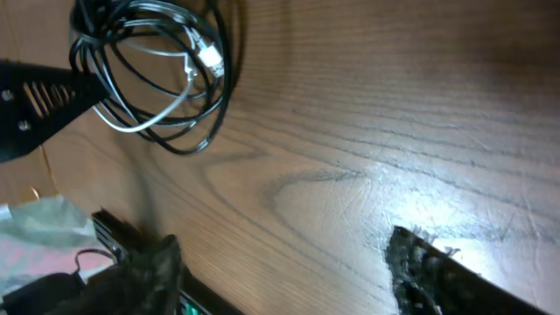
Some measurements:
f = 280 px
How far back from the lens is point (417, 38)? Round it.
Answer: Roughly 0.14 m from the viewpoint.
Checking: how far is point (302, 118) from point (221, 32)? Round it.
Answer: The distance is about 0.10 m.
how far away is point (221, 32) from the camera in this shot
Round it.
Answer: Approximately 0.22 m.
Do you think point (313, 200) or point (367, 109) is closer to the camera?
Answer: Point (367, 109) is nearer the lens.
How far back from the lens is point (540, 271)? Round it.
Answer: Roughly 0.13 m.
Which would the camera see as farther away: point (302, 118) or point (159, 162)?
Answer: Point (159, 162) sits farther back.
